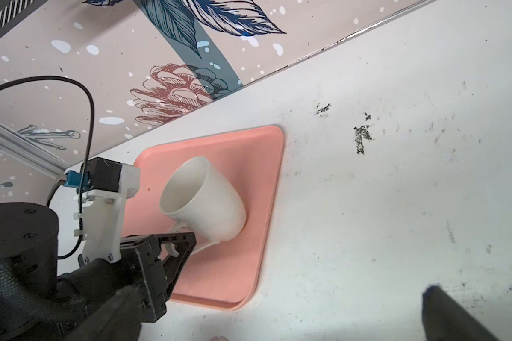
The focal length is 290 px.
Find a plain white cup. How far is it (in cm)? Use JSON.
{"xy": [201, 199], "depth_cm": 34.6}
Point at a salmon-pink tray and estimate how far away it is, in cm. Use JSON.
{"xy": [221, 272], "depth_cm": 39.9}
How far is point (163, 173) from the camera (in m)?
0.588
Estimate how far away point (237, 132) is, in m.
0.531
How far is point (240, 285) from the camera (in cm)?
37.6
